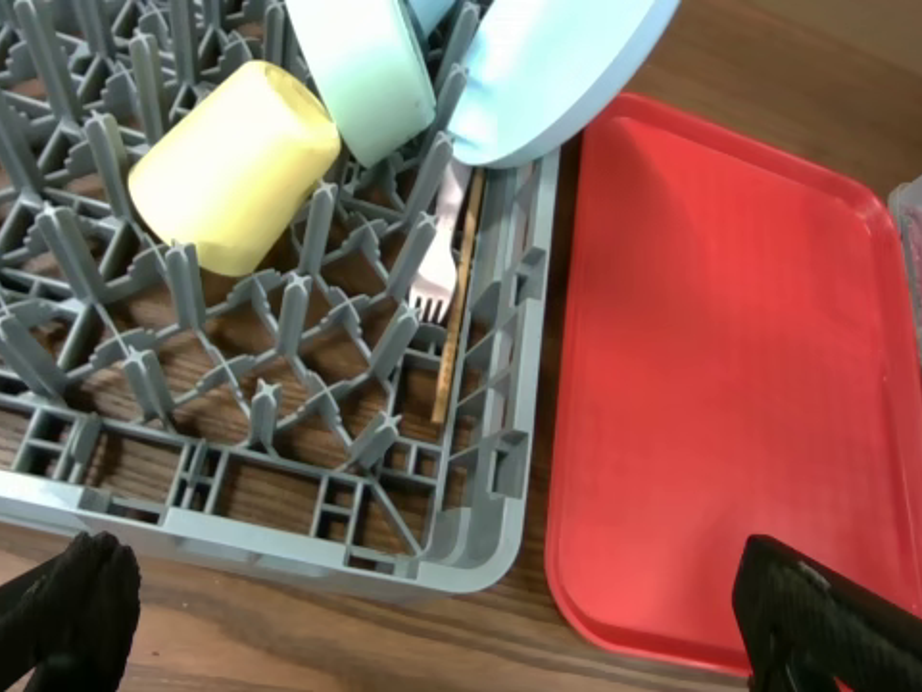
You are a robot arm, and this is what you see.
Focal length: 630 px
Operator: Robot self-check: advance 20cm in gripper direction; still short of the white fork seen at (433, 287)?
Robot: yes
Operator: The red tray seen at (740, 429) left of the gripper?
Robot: no
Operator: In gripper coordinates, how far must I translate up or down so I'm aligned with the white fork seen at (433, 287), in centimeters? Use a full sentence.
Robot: In the end effector's frame, the vertical correction needed to align with the white fork seen at (433, 287) is 5cm down.
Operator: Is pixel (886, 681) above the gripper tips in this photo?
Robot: No.
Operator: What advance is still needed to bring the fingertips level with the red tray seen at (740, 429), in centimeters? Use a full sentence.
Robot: Looking down the gripper's axis, the fingertips are behind the red tray seen at (740, 429) by 29cm.
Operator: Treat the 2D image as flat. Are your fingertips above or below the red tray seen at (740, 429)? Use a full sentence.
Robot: In the 2D image, the fingertips are below the red tray seen at (740, 429).
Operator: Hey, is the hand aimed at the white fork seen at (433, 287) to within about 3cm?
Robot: no
